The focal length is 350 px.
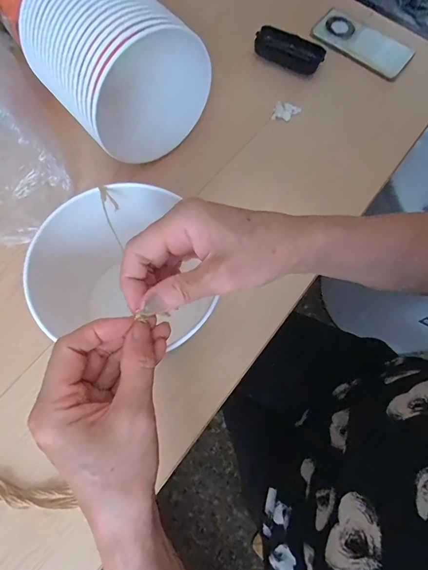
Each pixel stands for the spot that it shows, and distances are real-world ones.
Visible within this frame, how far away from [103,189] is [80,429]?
0.208m

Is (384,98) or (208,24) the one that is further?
(208,24)

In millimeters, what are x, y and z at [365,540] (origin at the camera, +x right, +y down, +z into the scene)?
(106, 179, 244)

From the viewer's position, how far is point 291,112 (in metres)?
0.535

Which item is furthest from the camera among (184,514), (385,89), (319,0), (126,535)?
(184,514)

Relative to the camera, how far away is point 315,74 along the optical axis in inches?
22.64

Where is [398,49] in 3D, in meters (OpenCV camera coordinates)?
(0.315, -0.402, 0.596)

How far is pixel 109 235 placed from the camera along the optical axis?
327mm

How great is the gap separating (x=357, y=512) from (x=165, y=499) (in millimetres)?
896

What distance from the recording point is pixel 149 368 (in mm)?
230

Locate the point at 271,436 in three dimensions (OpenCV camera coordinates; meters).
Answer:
(0.086, 0.226, 0.520)

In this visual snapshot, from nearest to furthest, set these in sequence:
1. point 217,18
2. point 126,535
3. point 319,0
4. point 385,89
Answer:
point 126,535, point 385,89, point 319,0, point 217,18

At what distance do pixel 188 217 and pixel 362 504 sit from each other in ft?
0.821

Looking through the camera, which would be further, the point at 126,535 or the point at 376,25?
the point at 376,25

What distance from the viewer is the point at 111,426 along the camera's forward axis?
0.691 feet

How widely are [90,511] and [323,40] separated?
72.3 centimetres

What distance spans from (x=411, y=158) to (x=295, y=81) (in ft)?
0.870

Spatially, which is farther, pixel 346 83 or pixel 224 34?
pixel 224 34

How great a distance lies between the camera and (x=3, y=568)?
343mm

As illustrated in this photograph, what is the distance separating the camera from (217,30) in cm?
80.5

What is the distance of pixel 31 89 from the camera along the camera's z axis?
0.481 m

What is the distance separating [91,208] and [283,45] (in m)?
0.459

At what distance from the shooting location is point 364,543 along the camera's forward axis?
24.3cm
